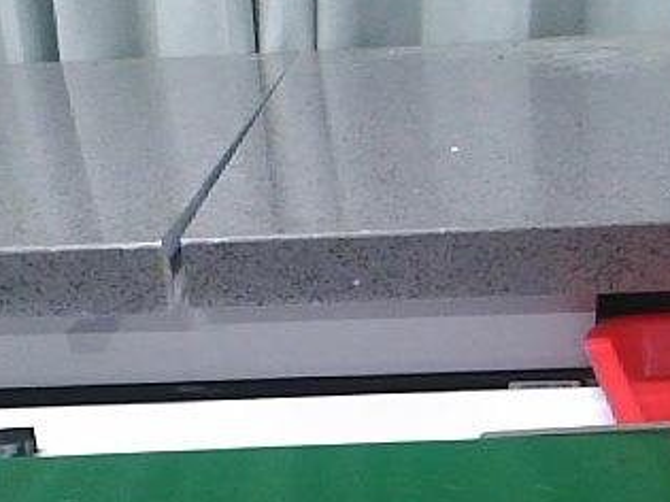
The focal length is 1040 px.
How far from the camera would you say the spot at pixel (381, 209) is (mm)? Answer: 567 mm
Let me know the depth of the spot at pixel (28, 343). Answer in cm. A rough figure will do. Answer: 57 cm
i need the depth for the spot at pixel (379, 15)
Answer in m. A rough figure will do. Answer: 1.13 m
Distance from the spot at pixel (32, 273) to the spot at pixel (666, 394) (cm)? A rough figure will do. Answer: 34 cm
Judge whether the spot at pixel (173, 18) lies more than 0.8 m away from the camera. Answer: yes
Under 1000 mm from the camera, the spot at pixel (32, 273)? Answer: yes
